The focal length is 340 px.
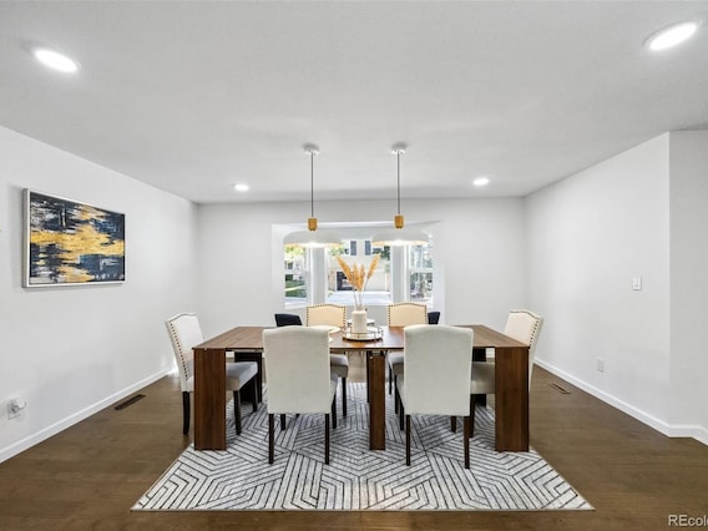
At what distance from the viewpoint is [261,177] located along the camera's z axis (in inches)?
146

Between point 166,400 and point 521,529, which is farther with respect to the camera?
point 166,400

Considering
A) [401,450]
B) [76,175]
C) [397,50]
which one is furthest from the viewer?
[76,175]

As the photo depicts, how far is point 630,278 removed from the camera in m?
3.01

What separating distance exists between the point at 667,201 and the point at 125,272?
15.9 feet

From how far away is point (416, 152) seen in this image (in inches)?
118

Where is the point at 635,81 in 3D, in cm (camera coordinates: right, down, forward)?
(152, -100, 188)

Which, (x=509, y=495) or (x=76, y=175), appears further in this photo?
(x=76, y=175)

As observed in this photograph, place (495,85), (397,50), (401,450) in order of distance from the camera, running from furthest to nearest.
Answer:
(401,450), (495,85), (397,50)

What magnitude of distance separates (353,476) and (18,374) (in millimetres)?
2449

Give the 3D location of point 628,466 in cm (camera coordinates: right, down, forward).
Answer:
(177, 129, 224)

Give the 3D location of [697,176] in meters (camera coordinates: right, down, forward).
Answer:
(2.58, -0.67, 2.62)

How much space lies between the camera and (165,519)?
5.91ft

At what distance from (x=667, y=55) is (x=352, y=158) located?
2100mm

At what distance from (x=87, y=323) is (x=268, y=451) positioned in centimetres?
205

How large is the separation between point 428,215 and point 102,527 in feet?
14.7

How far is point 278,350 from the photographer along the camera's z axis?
2.28 metres

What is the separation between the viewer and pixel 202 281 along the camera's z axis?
5091 millimetres

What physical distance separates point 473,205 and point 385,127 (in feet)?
9.52

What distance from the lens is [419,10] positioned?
1.34 metres

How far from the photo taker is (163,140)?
2.62 metres

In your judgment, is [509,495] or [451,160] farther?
[451,160]

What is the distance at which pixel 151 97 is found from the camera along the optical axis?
197cm
